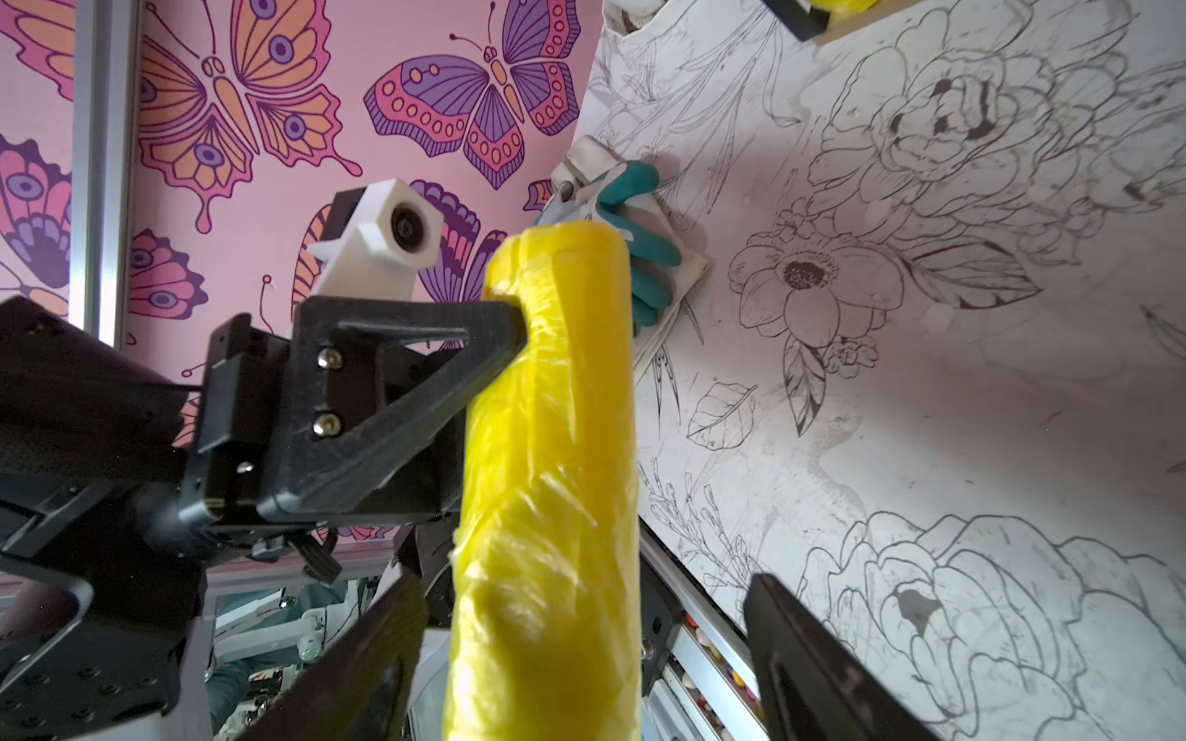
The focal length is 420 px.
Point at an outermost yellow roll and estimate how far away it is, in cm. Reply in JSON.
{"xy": [545, 554], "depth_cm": 10.3}
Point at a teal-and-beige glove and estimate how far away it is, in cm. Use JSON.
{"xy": [632, 178], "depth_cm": 32.5}
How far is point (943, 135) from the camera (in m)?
0.186
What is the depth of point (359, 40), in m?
0.415
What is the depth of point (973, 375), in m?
0.168
